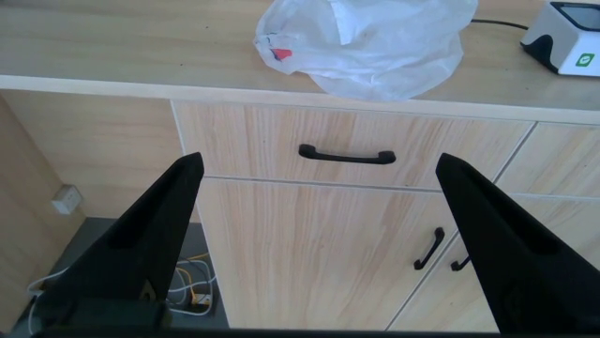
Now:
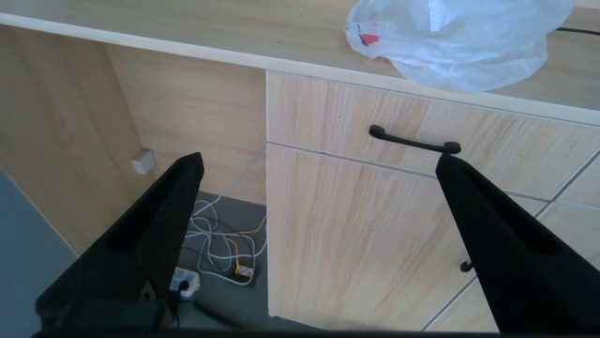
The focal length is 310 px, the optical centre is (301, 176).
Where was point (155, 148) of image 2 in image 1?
[78, 183]
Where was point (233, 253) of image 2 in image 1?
[187, 282]
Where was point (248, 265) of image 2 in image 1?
[205, 292]
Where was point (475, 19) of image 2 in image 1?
[387, 25]
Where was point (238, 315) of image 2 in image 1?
out of view
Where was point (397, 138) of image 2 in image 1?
[329, 155]
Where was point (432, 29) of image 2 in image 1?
[343, 42]
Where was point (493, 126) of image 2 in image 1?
[423, 131]
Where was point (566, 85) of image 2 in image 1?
[484, 81]
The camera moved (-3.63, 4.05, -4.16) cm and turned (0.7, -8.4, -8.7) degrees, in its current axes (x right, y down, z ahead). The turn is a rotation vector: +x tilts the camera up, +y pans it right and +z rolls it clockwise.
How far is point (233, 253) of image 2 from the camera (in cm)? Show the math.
Match in image 1: (187, 282)
Lens distortion: small
Without the rotation = (187, 282) rotated by (-0.7, 8.4, 8.7) degrees = (222, 267)
Disparity in y = 267 - 253 = 14 px
Pixels from centre = 267 - 176 = 91 px
Depth = (focal length · move down - pixels from centre · move ahead) / disparity = (310 · 4.05 - 91 · (-4.16)) / 14 = (1255.5 - (-378.56)) / 14 = 1634.06 / 14 = 116.7 cm
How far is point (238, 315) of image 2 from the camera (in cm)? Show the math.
Match in image 1: out of view, so can't triangulate
Estimated depth ≈ 105.6 cm
